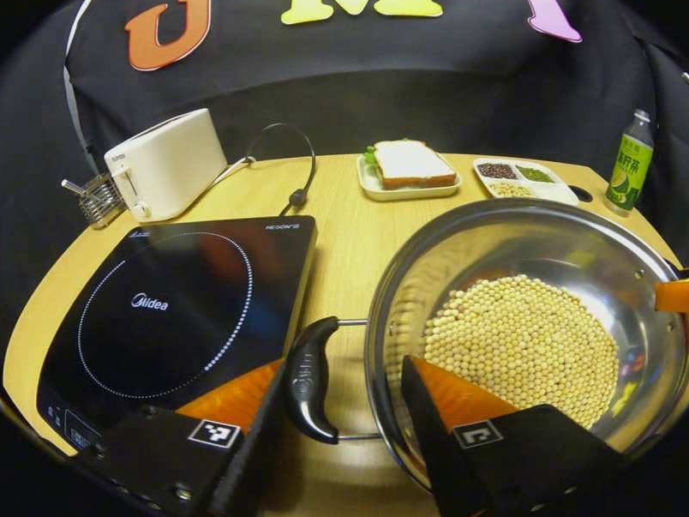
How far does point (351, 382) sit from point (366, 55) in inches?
24.63

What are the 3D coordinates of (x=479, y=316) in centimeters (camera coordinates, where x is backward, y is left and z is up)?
(-19.1, -10.4, -5.3)

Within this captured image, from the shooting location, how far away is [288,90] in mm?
482

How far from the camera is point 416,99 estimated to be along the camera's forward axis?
1.578 feet

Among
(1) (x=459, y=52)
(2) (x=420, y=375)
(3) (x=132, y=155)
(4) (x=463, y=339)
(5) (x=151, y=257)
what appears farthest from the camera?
(1) (x=459, y=52)

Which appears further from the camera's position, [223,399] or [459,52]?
[459,52]

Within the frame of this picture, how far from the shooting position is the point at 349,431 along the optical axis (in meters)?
0.15

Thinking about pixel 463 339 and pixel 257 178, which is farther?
pixel 257 178

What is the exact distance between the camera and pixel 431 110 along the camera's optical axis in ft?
1.62

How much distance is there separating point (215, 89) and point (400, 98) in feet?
1.41

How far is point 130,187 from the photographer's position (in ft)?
1.06

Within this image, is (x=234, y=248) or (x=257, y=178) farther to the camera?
(x=257, y=178)

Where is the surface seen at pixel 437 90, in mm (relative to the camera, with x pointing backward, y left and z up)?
(-458, -197, 407)

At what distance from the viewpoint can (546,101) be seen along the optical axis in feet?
1.35

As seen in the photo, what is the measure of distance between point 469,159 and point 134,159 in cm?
57.1

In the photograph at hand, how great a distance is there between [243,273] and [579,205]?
455mm

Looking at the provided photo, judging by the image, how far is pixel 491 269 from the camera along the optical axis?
0.21 meters

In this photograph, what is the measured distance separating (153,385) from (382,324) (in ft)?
0.54

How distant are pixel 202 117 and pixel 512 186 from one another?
21.65 inches

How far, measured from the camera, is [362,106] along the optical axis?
0.51 m

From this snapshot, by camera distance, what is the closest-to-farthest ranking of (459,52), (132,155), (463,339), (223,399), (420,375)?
(223,399), (420,375), (463,339), (132,155), (459,52)

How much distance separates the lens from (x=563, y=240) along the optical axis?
0.19m

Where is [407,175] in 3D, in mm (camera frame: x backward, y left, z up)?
(-339, -83, 124)
